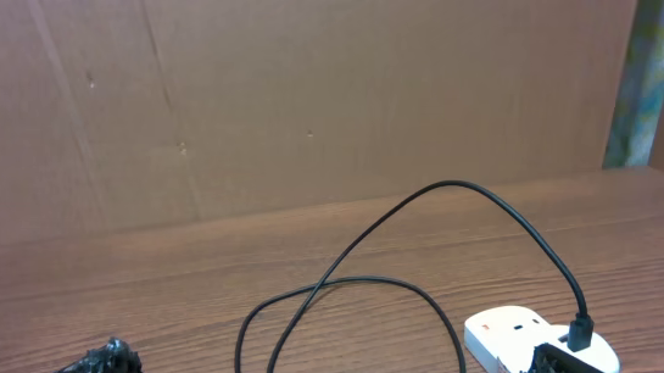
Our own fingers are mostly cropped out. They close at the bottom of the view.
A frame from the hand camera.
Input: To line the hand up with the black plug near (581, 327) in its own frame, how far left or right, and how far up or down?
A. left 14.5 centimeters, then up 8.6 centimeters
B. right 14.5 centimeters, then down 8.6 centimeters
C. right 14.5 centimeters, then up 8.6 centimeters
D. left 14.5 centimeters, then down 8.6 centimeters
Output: B
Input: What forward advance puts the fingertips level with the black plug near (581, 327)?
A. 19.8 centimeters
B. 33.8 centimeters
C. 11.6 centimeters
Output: C
